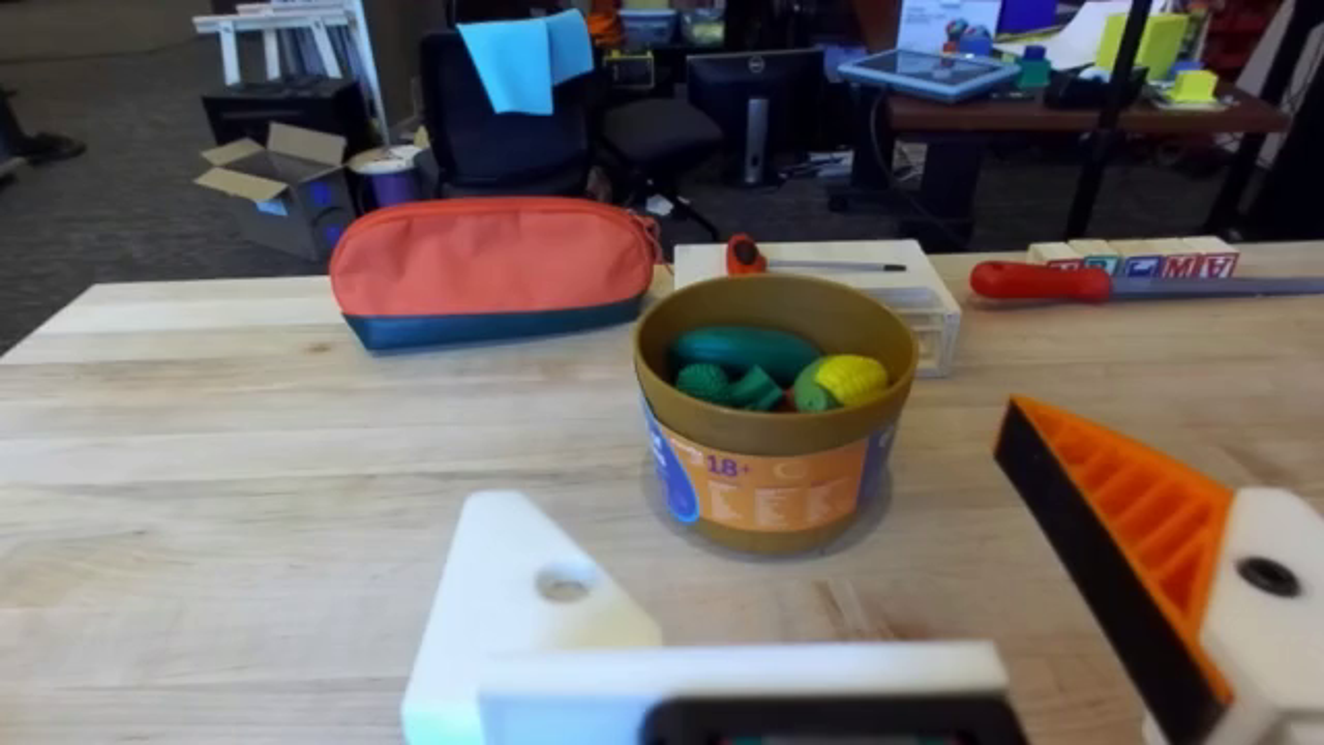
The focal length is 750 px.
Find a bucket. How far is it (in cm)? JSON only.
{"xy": [770, 474], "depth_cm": 34.5}
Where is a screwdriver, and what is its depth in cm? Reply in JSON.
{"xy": [1004, 280], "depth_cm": 57.2}
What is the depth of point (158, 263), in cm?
288.8
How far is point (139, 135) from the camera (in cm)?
430.9
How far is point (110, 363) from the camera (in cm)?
56.9
